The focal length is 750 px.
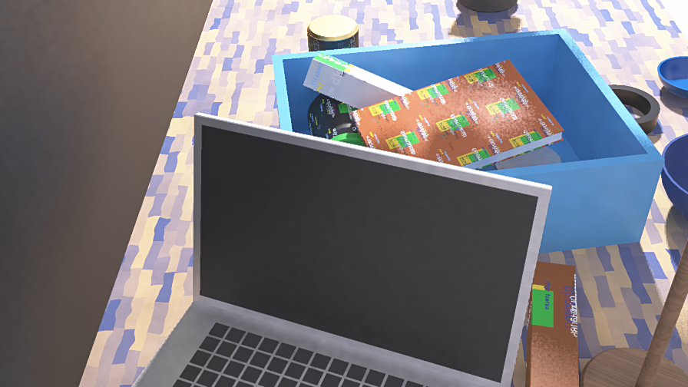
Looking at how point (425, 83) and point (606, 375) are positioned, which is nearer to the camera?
point (606, 375)

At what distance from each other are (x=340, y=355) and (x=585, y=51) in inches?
28.49

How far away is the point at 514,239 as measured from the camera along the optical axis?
2.139 ft

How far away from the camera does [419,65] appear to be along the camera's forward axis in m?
1.02

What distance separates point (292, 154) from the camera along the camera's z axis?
27.68 inches

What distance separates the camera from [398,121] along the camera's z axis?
0.89m

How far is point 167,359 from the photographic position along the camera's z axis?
29.52 inches

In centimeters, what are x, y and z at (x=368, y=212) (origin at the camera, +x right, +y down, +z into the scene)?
(2.2, 1.7, 69.5)

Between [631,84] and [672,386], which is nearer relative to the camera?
[672,386]

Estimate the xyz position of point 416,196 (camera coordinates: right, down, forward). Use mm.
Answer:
(65, 2, 672)

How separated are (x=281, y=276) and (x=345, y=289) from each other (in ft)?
0.23

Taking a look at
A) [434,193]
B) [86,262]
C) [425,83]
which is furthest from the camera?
[425,83]

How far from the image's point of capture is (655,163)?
80.0cm

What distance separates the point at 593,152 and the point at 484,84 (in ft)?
0.56

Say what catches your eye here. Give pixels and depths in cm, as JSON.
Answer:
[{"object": "book", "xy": [462, 120], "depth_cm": 87.1}]

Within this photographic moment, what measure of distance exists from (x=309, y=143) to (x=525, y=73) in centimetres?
47.3

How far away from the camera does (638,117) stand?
1.03 metres

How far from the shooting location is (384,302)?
722 mm
